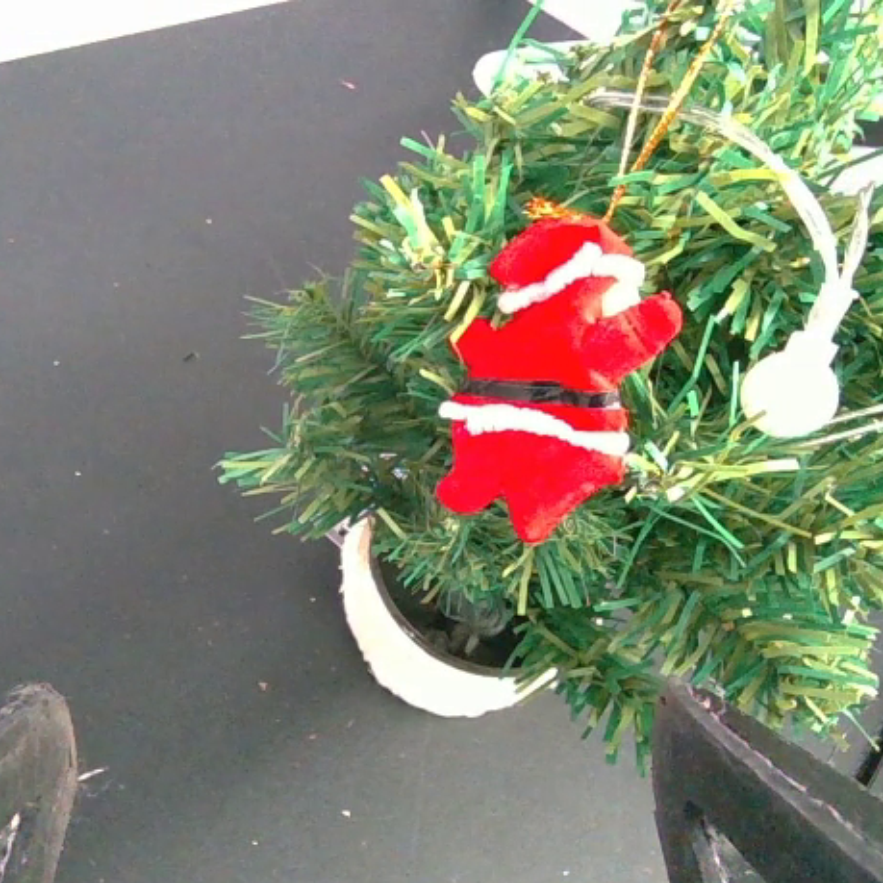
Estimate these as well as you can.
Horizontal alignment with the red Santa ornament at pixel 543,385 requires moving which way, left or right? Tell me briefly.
It's right for the red Santa ornament at pixel 543,385.
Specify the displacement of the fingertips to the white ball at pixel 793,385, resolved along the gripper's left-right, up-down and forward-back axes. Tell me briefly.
Looks like 7.2 centimetres right, 2.9 centimetres up and 5.0 centimetres forward.
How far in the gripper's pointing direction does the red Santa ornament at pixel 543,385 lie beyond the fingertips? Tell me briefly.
5.3 centimetres forward.
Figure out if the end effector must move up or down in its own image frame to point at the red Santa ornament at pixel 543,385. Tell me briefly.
Up, in the image.
